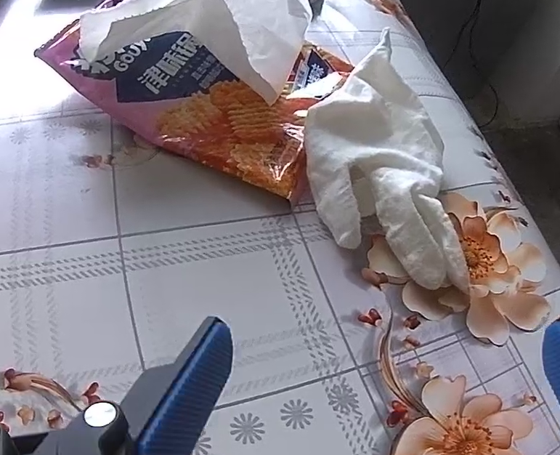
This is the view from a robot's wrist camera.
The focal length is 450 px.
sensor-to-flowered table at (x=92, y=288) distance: 21.6 cm
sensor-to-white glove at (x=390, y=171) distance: 26.7 cm
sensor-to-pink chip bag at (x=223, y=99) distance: 30.0 cm
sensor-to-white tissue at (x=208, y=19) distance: 28.9 cm
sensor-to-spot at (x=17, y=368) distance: 18.3 cm
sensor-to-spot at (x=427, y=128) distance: 30.2 cm
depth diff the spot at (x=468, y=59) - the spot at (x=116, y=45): 81.6 cm
